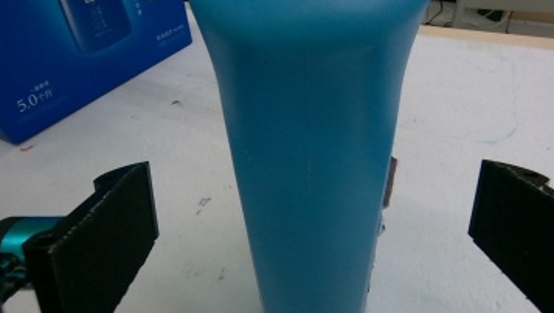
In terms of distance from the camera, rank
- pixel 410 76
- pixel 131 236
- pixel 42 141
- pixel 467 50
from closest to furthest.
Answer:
pixel 131 236 → pixel 42 141 → pixel 410 76 → pixel 467 50

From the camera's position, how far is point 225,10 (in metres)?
0.057

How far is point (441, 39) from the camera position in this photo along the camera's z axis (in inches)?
16.10

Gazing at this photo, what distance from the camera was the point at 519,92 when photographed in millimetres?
311

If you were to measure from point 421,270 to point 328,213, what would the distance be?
0.134m

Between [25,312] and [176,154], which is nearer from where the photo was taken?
[25,312]

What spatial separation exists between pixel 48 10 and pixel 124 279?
31.3 cm

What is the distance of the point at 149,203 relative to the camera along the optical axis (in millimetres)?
93

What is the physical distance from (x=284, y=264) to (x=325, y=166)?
0.126 ft

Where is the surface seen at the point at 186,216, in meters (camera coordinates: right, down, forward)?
(-0.060, 0.040, 0.227)

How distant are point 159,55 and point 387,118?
39.7 cm

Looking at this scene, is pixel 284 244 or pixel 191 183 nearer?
pixel 284 244

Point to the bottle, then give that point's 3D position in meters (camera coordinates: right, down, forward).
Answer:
[312, 138], at (0.007, -0.004, 0.067)

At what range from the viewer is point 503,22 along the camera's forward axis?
2028 millimetres

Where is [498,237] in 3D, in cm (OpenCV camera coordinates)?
(5.6, 2.1, 8.6)

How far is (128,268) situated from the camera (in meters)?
0.080

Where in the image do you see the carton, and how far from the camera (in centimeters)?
[48,36], 30.0 centimeters

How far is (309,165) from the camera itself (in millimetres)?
71

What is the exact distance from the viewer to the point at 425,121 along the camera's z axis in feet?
0.942
